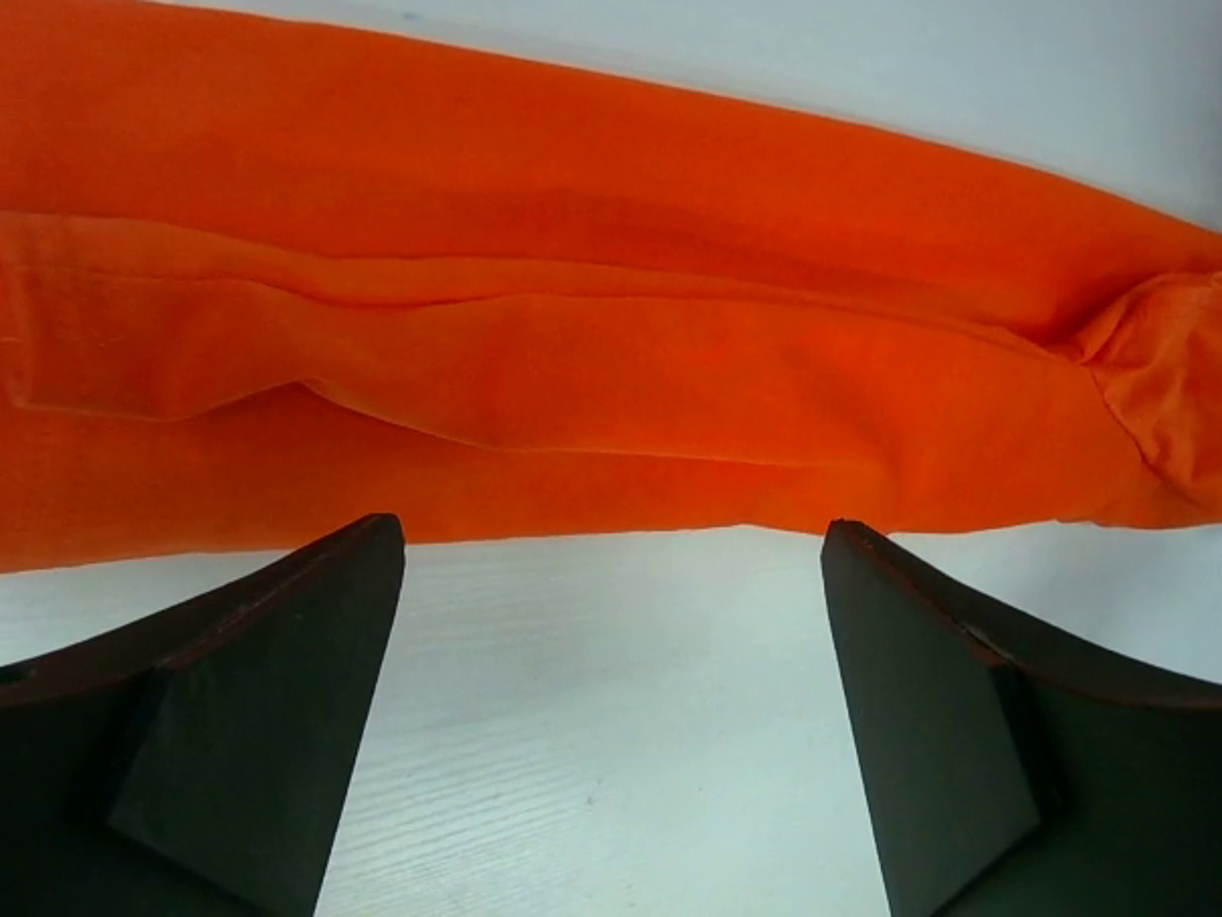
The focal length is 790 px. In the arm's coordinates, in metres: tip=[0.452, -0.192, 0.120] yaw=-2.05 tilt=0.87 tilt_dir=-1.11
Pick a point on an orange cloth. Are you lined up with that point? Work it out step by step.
Orange cloth: at (330, 275)
Going straight down, the gripper lands at: (453, 456)
Gap right in the image ≈ -0.032 m
Gap up in the image ≈ 0.048 m
Image right, in the arm's axes = (cos(yaw), sin(yaw)) = (cos(-2.05), sin(-2.05)) = (-0.461, -0.887)
Image up, in the arm's axes = (-sin(yaw), cos(yaw)) = (0.887, -0.461)
Move = gap right × image right + gap up × image up = -0.032 × (-0.461, -0.887) + 0.048 × (0.887, -0.461) = (0.057, 0.006) m
Goal = tip + move = (0.452, -0.192) + (0.057, 0.006) = (0.509, -0.186) m
Length of the move = √(0.057² + 0.006²) = 0.057 m
Lined up (within 0.02 m)? 0.057 ≥ 0.02, so no
